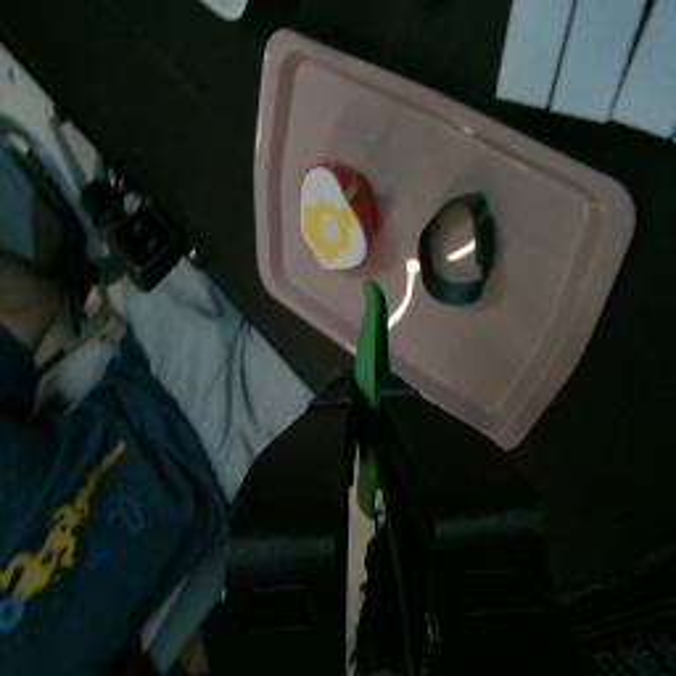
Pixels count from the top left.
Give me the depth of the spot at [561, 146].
20.5 centimeters.

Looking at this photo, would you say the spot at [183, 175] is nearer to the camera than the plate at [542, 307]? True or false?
False.

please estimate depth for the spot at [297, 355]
37.8 centimeters.

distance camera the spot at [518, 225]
22.9 centimeters.

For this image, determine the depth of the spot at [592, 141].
19.7 centimeters.

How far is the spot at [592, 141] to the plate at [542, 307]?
7.1 centimeters.

